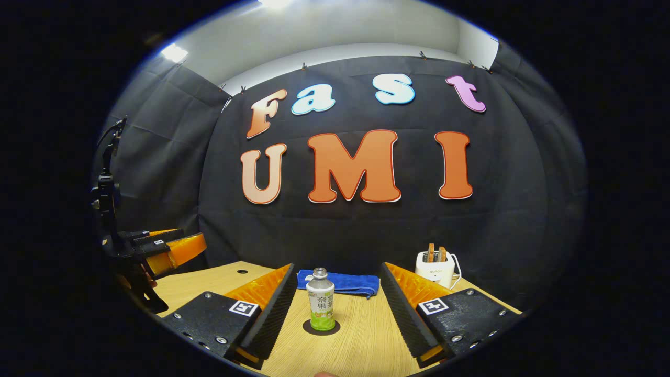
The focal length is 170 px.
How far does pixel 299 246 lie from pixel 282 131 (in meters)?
0.615

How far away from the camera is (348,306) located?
1.467 feet

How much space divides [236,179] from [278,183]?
268 mm

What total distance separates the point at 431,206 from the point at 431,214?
0.121 feet

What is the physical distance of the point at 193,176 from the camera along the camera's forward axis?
2.437 ft

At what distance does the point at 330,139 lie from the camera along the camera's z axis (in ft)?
2.226

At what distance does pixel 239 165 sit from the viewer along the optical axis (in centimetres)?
78.2

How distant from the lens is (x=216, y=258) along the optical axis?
0.739 m

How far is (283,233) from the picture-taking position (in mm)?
725

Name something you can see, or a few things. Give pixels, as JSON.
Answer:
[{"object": "dark coaster", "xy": [322, 333]}]

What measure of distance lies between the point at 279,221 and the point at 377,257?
1.545 ft

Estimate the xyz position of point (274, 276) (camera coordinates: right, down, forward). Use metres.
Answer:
(-0.052, 0.080, 0.118)

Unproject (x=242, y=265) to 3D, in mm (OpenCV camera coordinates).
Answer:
(-505, 442, 721)

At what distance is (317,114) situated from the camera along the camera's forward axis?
70.3cm

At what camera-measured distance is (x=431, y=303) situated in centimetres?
6.6
